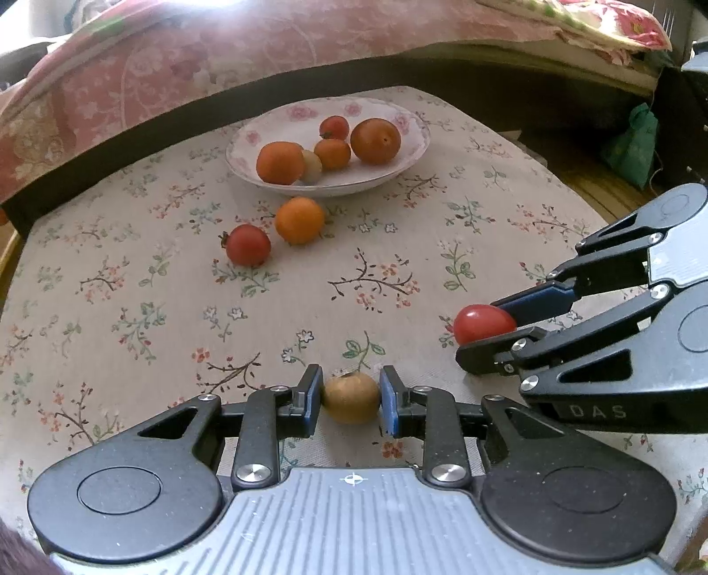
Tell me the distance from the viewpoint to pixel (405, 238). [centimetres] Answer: The camera is 23.3 centimetres from pixel (405, 238).
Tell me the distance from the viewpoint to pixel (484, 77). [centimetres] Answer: The camera is 44.8 centimetres from pixel (484, 77).
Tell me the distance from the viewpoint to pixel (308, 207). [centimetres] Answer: The camera is 21.5 centimetres from pixel (308, 207).
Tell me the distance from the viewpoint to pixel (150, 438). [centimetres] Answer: The camera is 6.4 centimetres from pixel (150, 438).
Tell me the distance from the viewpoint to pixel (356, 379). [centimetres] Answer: The camera is 14.3 centimetres from pixel (356, 379).
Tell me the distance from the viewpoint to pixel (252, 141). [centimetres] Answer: The camera is 28.9 centimetres from pixel (252, 141).
